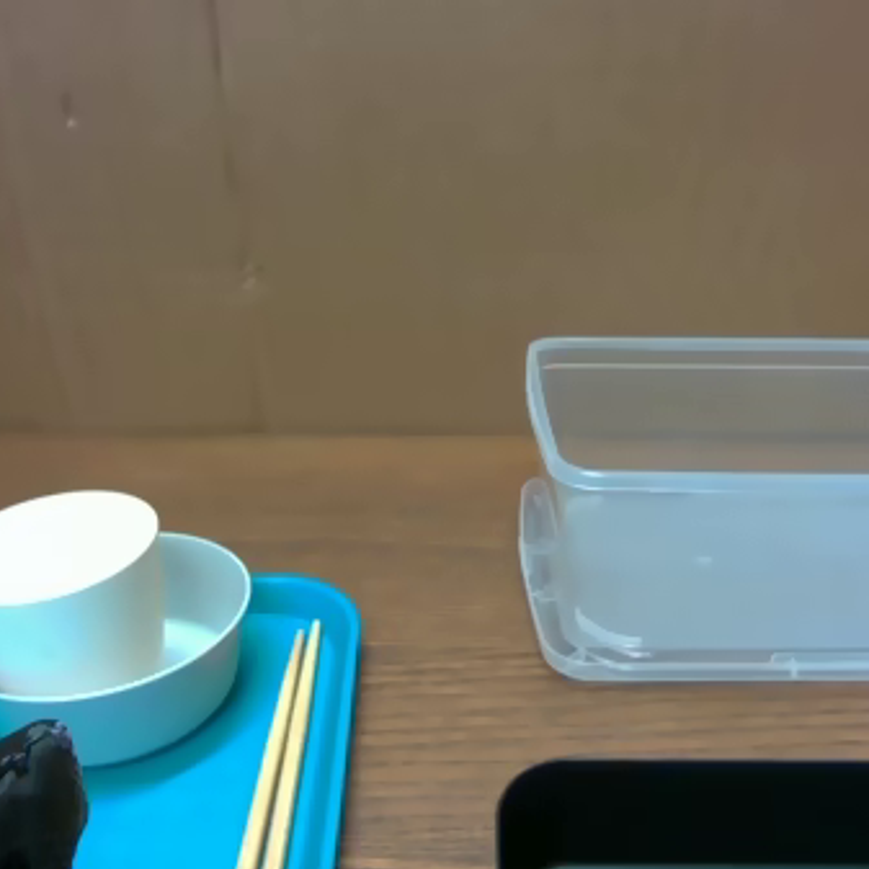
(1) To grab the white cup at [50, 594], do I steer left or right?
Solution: left
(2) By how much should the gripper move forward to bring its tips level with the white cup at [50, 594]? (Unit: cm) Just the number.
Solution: 17.7
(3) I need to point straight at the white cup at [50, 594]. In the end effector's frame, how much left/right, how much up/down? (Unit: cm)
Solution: 15.3 left, 9.5 down
